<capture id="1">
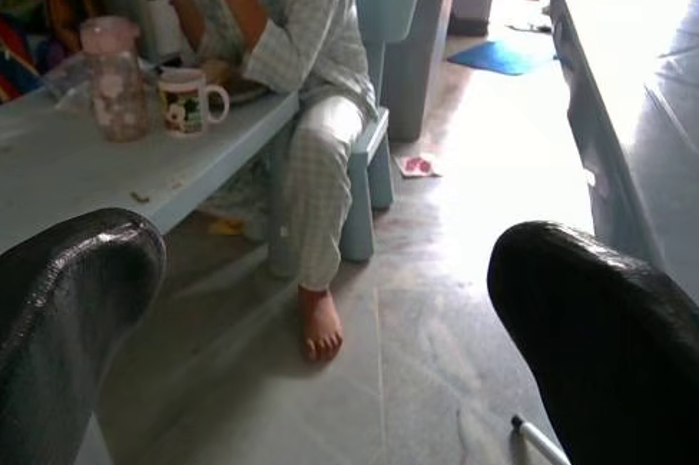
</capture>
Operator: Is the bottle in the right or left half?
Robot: left
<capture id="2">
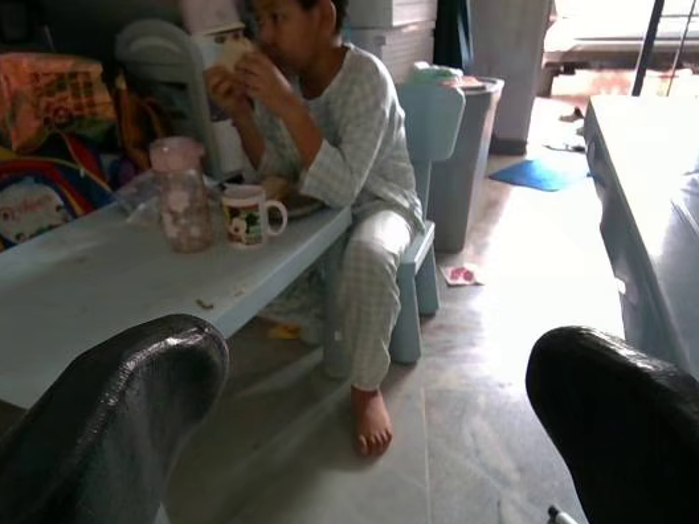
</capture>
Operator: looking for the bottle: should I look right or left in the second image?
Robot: left
